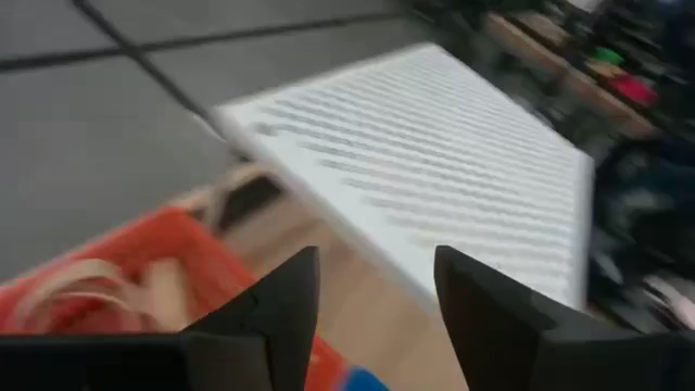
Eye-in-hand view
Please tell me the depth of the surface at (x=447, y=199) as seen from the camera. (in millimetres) Looks like 218mm.
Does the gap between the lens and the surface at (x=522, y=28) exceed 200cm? No
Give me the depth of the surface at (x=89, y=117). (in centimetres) Estimated at 138.7cm.
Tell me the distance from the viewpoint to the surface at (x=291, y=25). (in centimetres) It's 267.9cm away.
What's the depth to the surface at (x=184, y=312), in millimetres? That's 209mm.
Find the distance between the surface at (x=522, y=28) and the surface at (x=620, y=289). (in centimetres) Close to 144.7cm.
